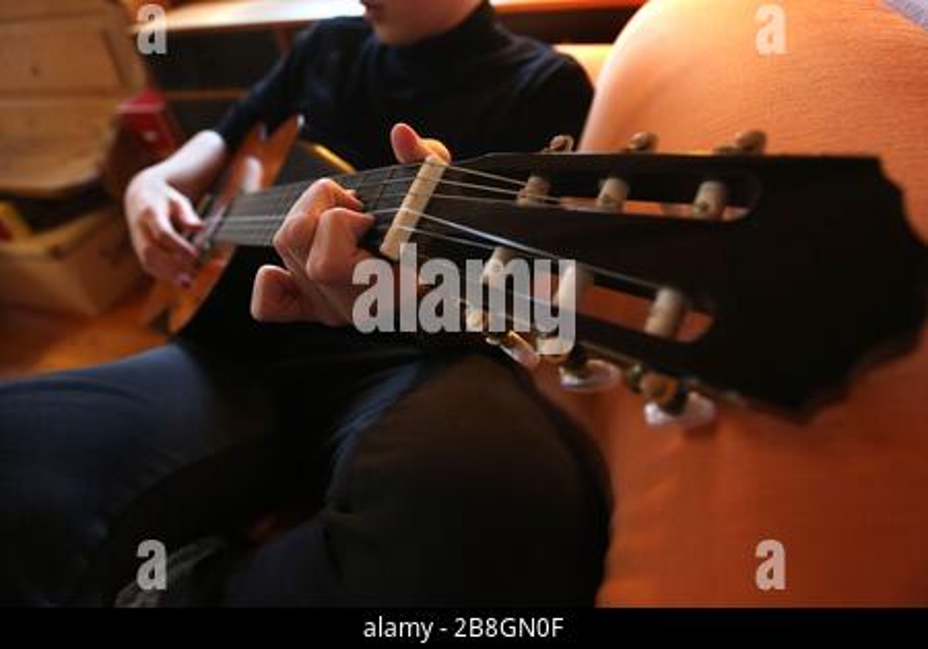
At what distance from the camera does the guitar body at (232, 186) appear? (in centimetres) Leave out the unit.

82.8

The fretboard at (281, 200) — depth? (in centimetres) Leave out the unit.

59.8

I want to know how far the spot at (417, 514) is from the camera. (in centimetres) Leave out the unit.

42.5

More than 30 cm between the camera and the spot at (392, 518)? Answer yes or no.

Yes.

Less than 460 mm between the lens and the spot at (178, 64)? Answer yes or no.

No.

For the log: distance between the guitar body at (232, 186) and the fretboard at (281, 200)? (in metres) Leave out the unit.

0.267

